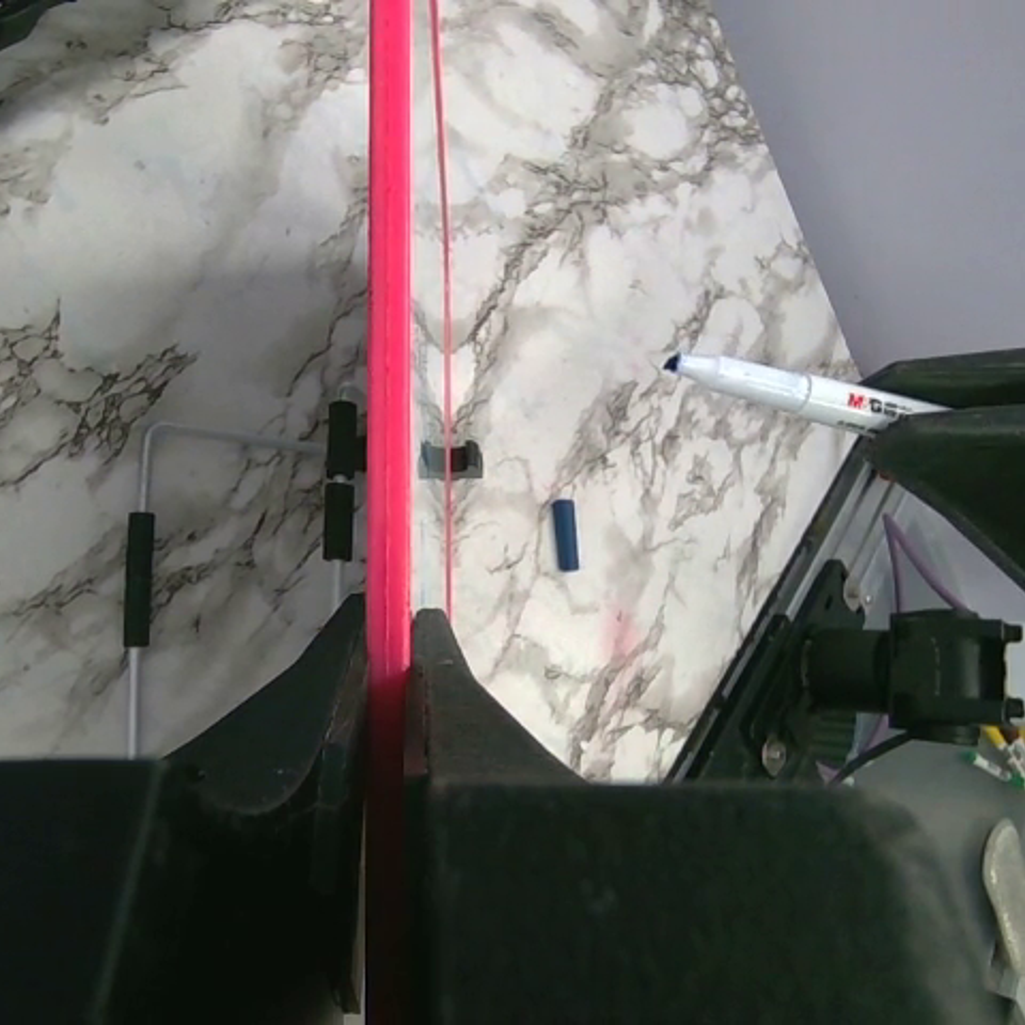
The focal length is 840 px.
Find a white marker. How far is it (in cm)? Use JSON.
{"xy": [825, 400], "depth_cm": 17.9}
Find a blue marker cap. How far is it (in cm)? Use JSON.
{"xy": [562, 511], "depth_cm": 48.9}
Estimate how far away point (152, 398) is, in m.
0.345
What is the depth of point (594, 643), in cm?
50.6
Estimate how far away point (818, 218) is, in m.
0.728
